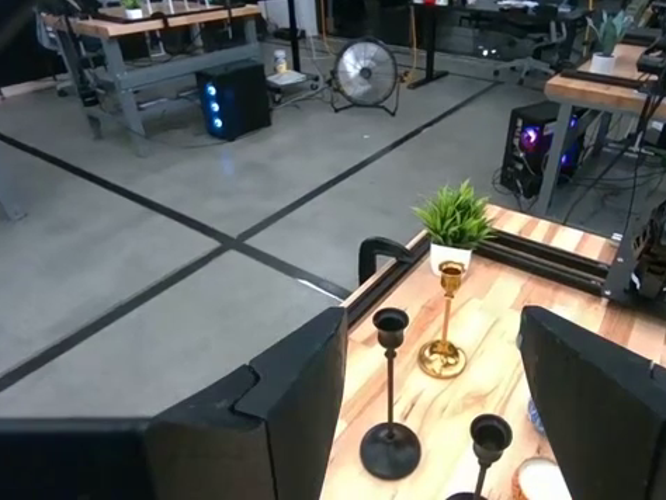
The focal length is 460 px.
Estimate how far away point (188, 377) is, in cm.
172.6
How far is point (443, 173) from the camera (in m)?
3.321
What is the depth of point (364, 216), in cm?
279.1
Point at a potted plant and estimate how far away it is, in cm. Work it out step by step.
Pixel: (453, 212)
Endpoints: (445, 187), (469, 265)
Apparent size = sqrt((469 - 445)^2 + (265 - 187)^2) = 82 px
True size ≈ 14.0 cm
Distance = focal length * true size / apparent size = 460 * 14.0 / 82 = 78.5 cm
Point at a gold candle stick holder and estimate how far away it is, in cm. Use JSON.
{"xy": [440, 357], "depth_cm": 65.6}
